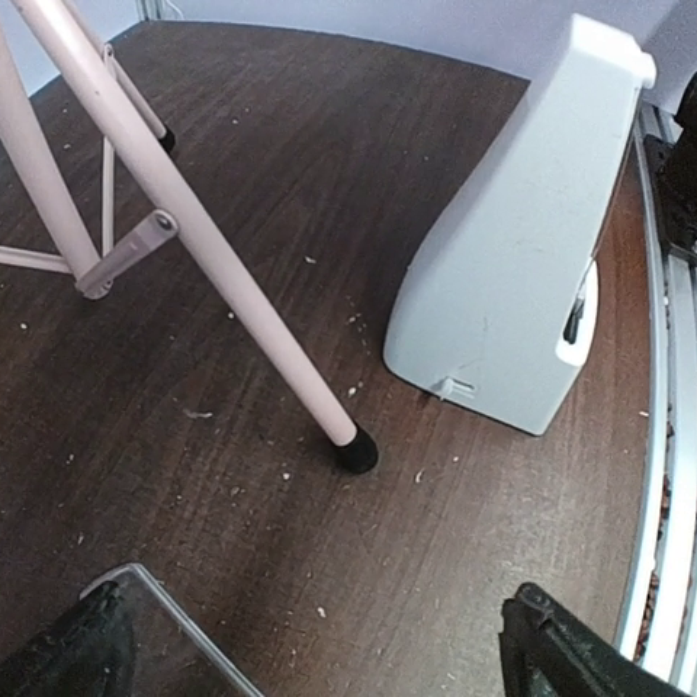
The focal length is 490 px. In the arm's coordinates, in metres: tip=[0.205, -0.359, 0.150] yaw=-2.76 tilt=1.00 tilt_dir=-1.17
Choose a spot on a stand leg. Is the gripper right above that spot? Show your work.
Stand leg: at (54, 25)
Where the gripper would land: (325, 633)
Gap right in the image ~ -0.080 m
Gap up in the image ~ 0.140 m
Image right, in the arm's axes = (cos(yaw), sin(yaw)) = (cos(-2.76), sin(-2.76)) = (-0.928, -0.372)
Image up, in the arm's axes = (-sin(yaw), cos(yaw)) = (0.372, -0.928)
Move = gap right * image right + gap up * image up = -0.080 * (-0.928, -0.372) + 0.140 * (0.372, -0.928) = (0.126, -0.100) m
Goal = tip + move = (0.205, -0.359) + (0.126, -0.100) = (0.331, -0.459) m
Length of the move = sqrt(0.126**2 + (-0.100)**2) = 0.161 m
Lined up (within 0.02 m)? 0.161 >= 0.02, so no
